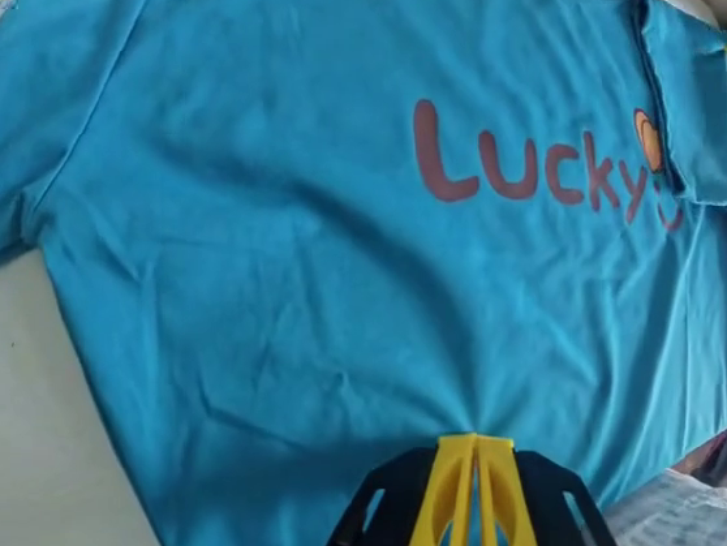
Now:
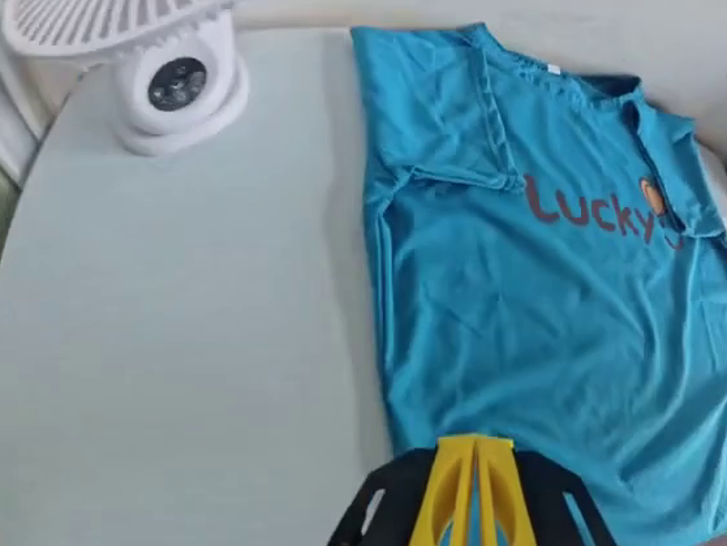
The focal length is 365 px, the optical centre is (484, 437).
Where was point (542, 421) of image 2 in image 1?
[353, 430]
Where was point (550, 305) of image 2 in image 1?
[360, 207]
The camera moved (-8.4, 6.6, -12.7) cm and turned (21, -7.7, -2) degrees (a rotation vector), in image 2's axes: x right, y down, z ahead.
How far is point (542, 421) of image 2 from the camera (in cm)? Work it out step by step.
Match in image 1: (353, 430)
Lens distortion: small
Corrected for the turn = (353, 430) rotated by (-21, 7.7, 2) degrees = (399, 563)
Parallax in x = 399 - 542 = -143 px
Pixels from centre = 399 - 484 = -85 px
Depth = (focal length * move right - pixels from centre * move ahead) / parallax = (365 * (-8.4) - (-85) * (-12.7)) / (-143) = (-3066 - 1079.5) / (-143) = -4145.5 / (-143) = 29.0 cm
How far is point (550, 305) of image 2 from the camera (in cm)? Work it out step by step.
Match in image 1: (360, 207)
Lens distortion: too large to triangulate
Depth ≈ 28.9 cm
